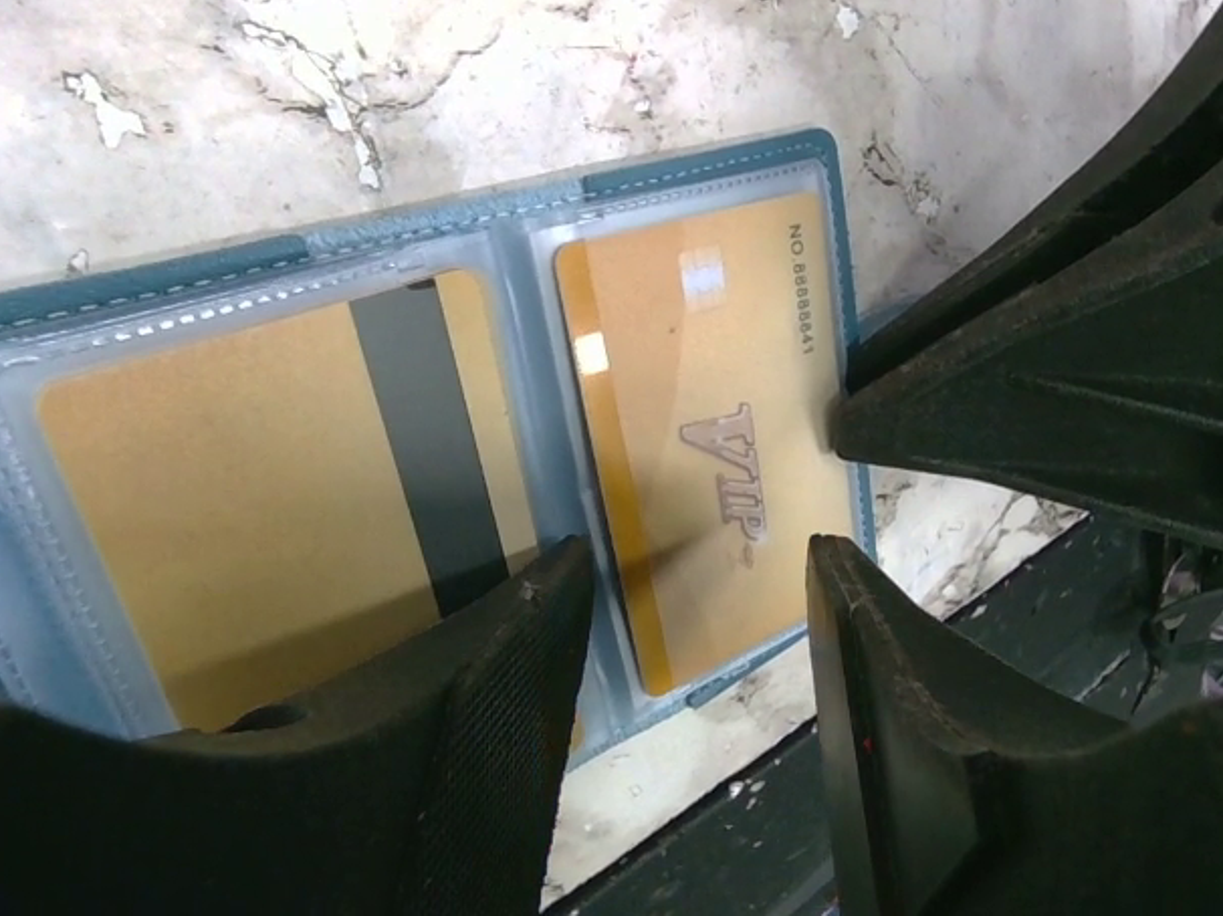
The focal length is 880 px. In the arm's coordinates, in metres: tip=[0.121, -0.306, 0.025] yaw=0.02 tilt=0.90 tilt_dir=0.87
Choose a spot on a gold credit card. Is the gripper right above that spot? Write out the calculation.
Gold credit card: pixel (697, 291)
Going straight down, the gripper lands at: (643, 527)
Gap right in the picture ≈ 0.013 m
Gap up in the picture ≈ 0.043 m
Picture right, in the arm's axes = (cos(yaw), sin(yaw)) = (cos(0.02), sin(0.02)) = (1.000, 0.020)
Picture up, in the arm's axes = (-sin(yaw), cos(yaw)) = (-0.020, 1.000)
Move = gap right × picture right + gap up × picture up = 0.013 × (1.000, 0.020) + 0.043 × (-0.020, 1.000) = (0.012, 0.043) m
Goal = tip + move = (0.121, -0.306) + (0.012, 0.043) = (0.133, -0.263) m
Distance to move = √(0.012² + 0.043²) = 0.045 m
Lined up (within 0.02 m)? 0.045 ≥ 0.02, so no
